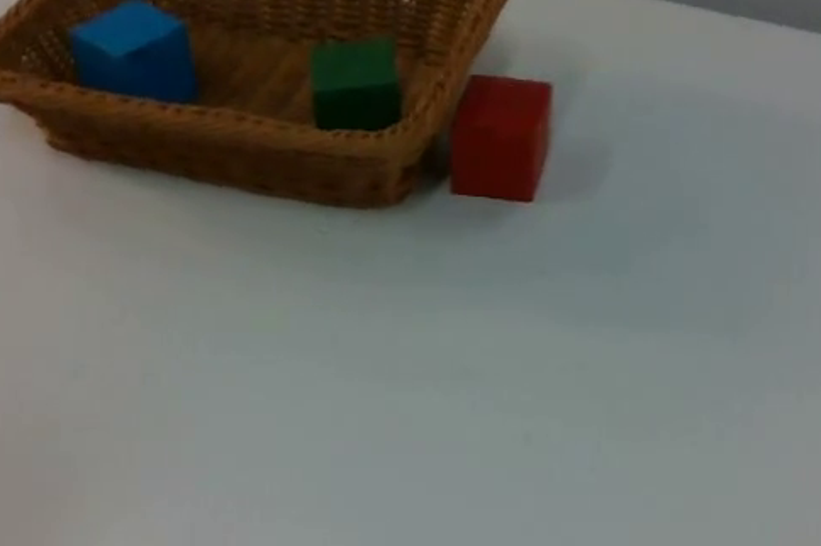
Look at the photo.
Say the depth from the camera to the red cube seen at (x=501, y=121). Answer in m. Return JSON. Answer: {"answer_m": 0.568}
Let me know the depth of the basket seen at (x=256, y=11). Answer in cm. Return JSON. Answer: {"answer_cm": 70.1}
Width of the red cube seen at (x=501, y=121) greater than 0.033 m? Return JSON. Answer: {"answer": true}
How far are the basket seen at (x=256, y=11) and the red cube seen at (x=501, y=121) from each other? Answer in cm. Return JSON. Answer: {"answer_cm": 23.2}
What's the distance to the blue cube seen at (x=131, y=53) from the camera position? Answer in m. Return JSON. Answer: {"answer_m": 0.608}
